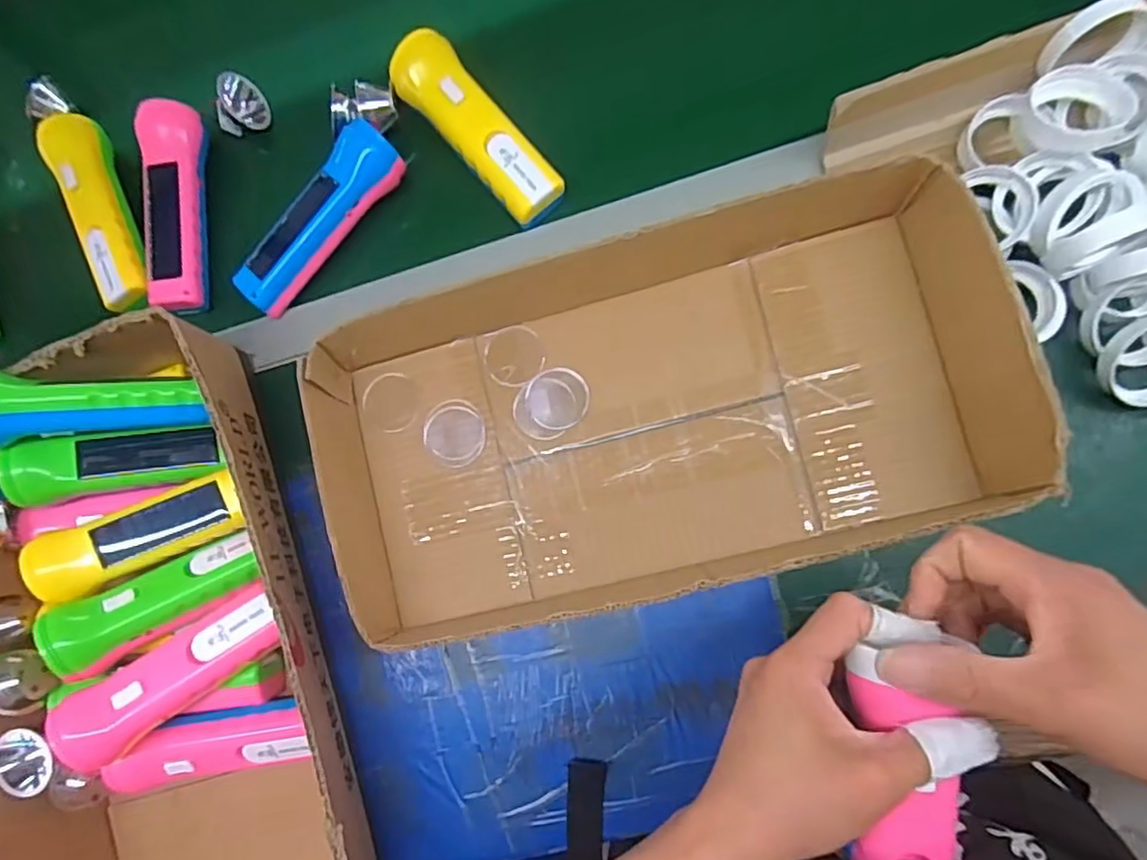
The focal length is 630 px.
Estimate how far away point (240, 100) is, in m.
0.49
